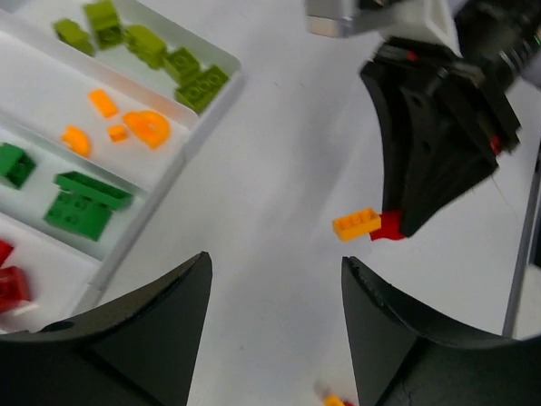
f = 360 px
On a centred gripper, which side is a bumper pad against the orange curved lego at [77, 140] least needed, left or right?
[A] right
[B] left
[A] right
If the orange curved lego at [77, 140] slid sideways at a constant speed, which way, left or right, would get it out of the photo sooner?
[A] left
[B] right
[A] left
